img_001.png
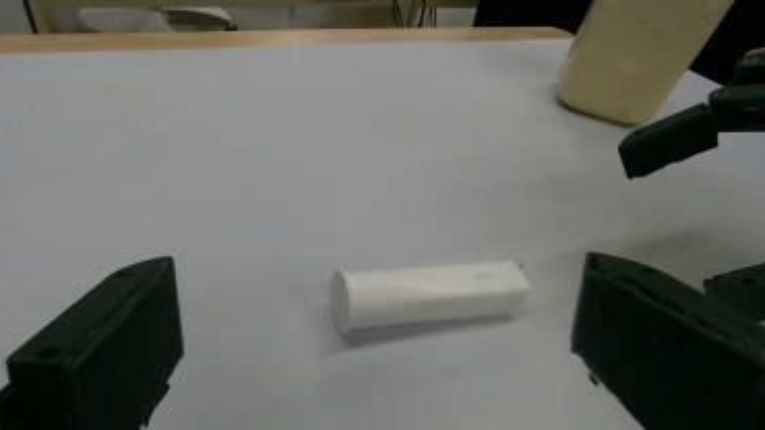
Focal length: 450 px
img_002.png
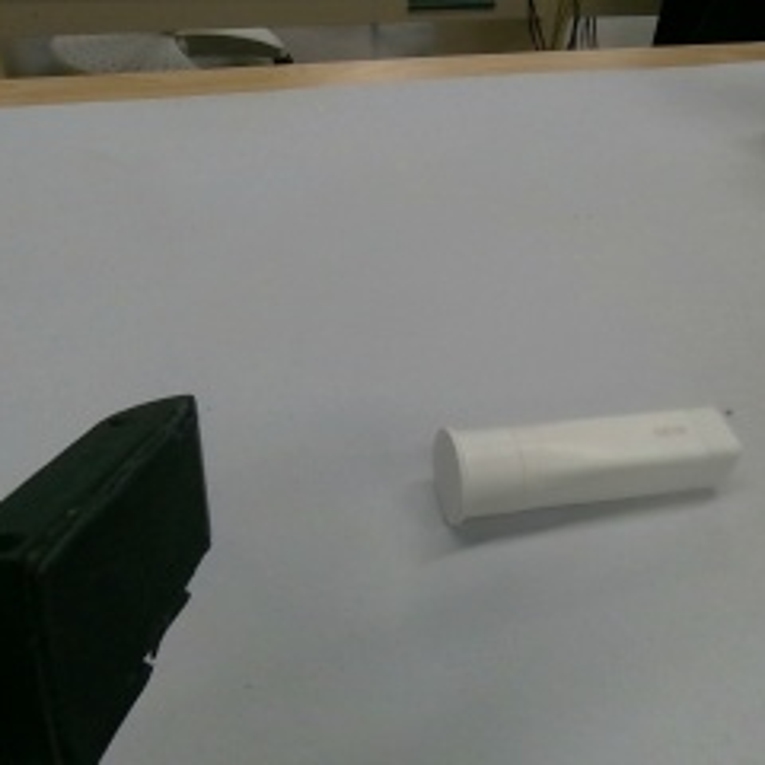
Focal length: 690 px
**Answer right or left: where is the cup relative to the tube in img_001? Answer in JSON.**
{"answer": "right"}

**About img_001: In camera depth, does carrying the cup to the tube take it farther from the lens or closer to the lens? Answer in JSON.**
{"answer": "closer"}

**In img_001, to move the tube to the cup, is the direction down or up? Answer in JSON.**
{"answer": "up"}

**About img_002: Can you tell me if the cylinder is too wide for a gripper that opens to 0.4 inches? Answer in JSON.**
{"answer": true}

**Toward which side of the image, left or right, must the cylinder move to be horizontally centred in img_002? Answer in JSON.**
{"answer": "left"}

